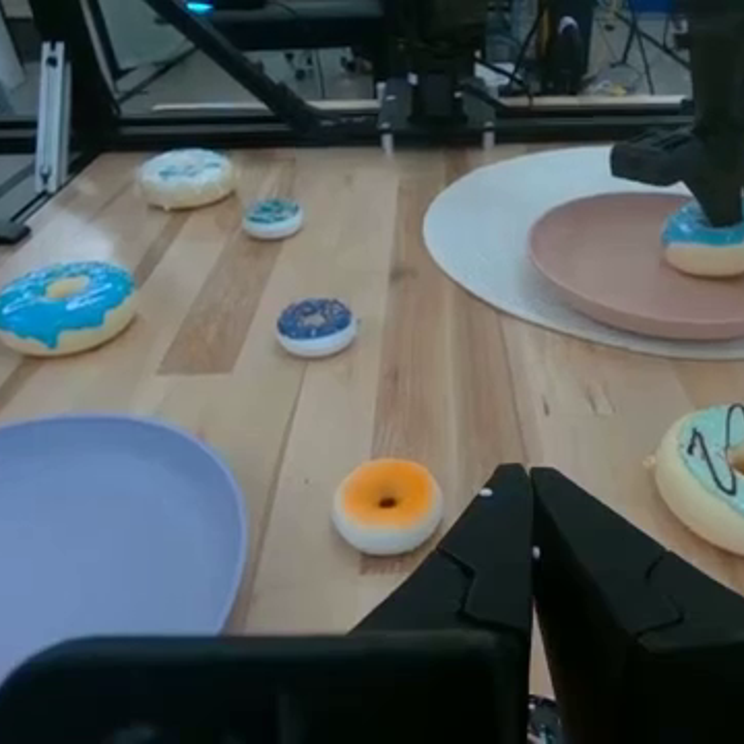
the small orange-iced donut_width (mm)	46
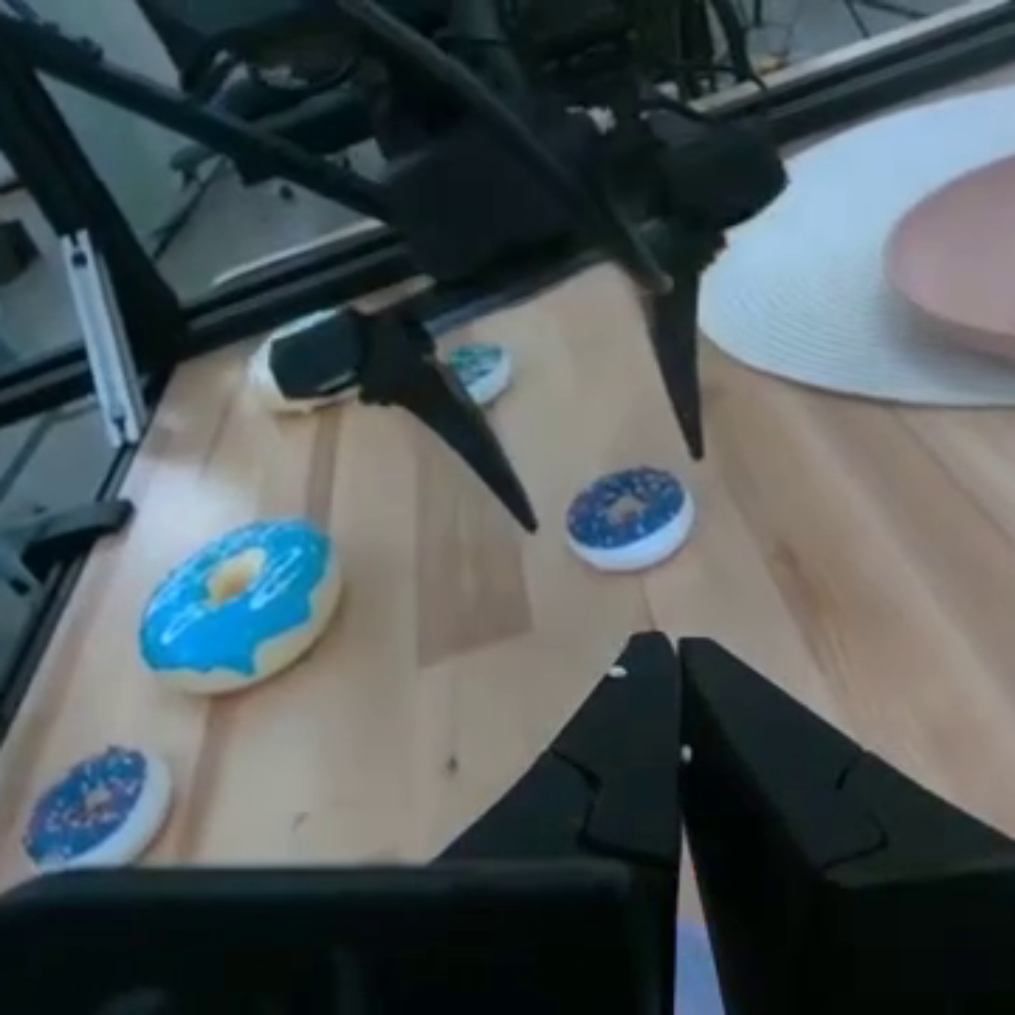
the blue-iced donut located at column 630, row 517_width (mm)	48
